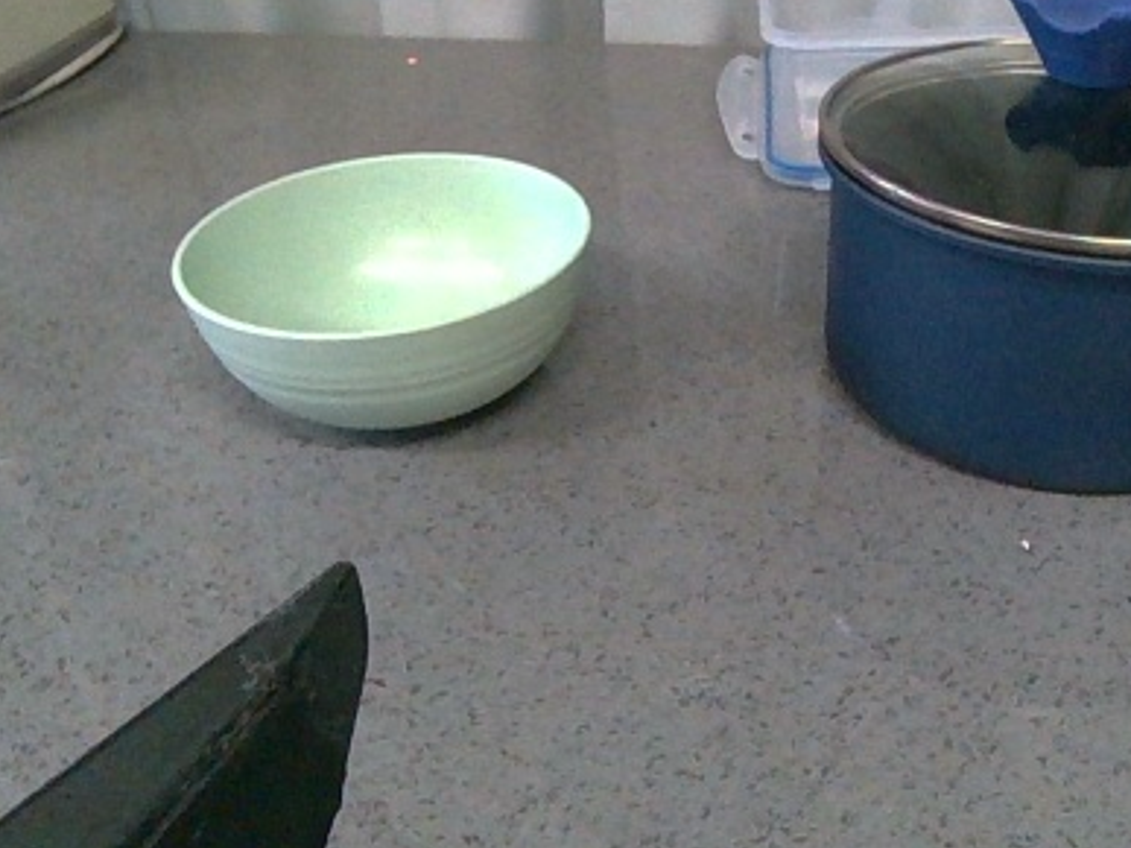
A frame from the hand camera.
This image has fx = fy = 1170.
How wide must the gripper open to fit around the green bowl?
120 millimeters
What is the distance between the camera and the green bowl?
427 millimeters
